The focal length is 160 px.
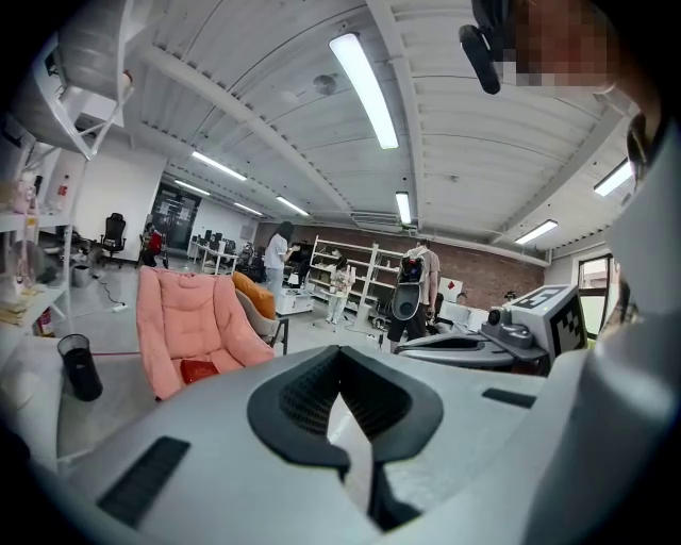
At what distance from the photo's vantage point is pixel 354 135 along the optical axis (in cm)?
181.7

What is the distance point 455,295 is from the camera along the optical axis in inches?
123.41

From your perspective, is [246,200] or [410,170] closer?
[410,170]

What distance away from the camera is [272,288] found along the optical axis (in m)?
2.23

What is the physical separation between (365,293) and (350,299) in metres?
0.55

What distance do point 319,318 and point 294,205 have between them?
3152mm

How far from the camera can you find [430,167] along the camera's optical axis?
6.502 feet

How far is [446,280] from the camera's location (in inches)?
131.95

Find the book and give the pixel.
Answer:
(198, 369)

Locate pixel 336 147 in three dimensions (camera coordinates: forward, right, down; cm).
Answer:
(214.6, -3.9, -189.0)

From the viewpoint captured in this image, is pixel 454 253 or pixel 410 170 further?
pixel 454 253

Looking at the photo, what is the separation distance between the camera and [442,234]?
385.8cm

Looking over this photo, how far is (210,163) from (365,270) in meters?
4.36

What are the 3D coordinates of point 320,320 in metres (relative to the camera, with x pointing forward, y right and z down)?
(3.191, -0.378, 1.066)

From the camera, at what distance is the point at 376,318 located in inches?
144.23

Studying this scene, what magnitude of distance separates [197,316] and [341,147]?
2.71 m

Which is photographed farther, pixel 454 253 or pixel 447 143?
pixel 454 253

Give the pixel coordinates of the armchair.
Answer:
[190, 318]

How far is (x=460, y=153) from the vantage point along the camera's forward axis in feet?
4.92
